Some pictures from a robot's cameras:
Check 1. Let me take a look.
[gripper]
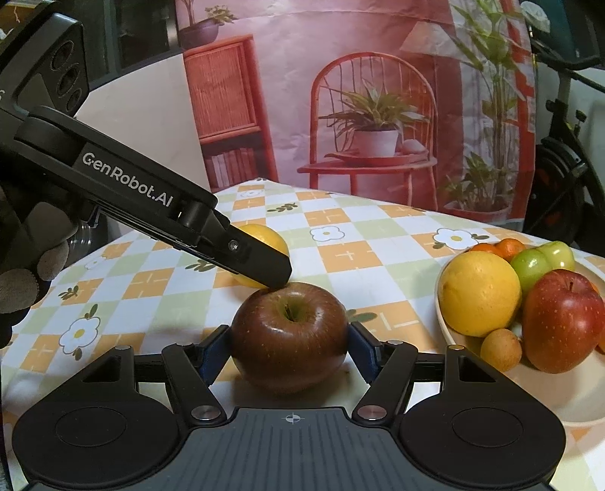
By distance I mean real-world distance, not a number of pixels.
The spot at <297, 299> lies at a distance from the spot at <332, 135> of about 76.0 centimetres.
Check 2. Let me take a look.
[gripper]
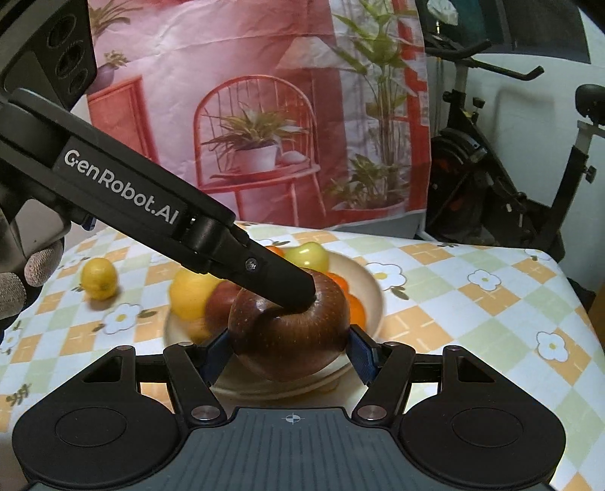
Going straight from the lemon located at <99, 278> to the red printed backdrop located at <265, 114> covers 75.3 centimetres.
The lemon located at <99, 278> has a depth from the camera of 29.9 centimetres.
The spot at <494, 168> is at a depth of 80.6 centimetres.
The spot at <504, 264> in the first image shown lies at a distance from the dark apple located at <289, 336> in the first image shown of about 14.1 centimetres.
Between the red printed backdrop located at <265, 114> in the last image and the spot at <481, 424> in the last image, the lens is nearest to the spot at <481, 424> in the last image.
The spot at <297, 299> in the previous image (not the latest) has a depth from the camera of 13.2 centimetres.
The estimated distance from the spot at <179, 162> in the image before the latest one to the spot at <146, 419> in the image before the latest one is 120.6 centimetres.
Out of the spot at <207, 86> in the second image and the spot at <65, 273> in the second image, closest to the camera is the spot at <65, 273> in the second image.
